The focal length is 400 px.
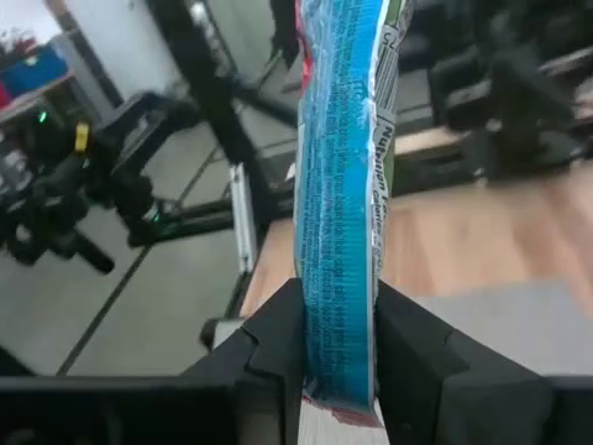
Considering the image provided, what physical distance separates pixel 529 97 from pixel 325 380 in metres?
0.321

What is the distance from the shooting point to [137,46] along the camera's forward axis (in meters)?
3.652

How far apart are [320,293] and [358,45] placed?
5.5 cm

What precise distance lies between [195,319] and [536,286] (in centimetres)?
39.9

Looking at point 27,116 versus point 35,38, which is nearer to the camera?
point 27,116

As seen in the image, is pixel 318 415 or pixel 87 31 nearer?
pixel 318 415

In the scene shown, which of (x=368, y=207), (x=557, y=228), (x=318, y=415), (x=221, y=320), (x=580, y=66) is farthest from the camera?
(x=221, y=320)

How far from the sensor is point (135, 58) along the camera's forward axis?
3.692 m

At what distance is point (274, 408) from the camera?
0.054 m

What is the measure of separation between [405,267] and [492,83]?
0.221 meters

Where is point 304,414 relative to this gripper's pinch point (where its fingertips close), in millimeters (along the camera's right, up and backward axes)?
(-3, -155, -252)

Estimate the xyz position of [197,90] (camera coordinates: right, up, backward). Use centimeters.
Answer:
(-13.4, 17.7, -53.8)

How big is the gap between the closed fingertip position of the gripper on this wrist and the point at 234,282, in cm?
47.4

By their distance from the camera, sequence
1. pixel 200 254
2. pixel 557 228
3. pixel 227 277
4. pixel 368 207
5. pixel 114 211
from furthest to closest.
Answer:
pixel 114 211, pixel 200 254, pixel 227 277, pixel 557 228, pixel 368 207

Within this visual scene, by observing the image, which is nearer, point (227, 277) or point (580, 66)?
point (580, 66)

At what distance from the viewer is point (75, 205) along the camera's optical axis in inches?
21.35

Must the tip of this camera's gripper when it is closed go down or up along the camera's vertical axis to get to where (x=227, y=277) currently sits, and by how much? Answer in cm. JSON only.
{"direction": "down", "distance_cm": 6.1}

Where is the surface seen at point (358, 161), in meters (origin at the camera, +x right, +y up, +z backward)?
(0.013, 0.013, -0.086)

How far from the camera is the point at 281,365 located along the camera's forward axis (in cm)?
6.3

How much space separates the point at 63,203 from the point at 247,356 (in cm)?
54.5

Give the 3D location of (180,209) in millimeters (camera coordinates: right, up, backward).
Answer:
(-219, 24, -757)

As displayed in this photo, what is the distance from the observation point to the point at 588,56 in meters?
0.304

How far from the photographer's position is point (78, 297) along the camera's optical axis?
7.287 ft

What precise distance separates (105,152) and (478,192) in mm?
563

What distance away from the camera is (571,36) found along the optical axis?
303 mm

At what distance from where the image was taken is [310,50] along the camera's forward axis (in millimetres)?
99

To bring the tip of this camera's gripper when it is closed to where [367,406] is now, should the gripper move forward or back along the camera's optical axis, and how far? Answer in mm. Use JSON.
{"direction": "back", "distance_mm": 26}
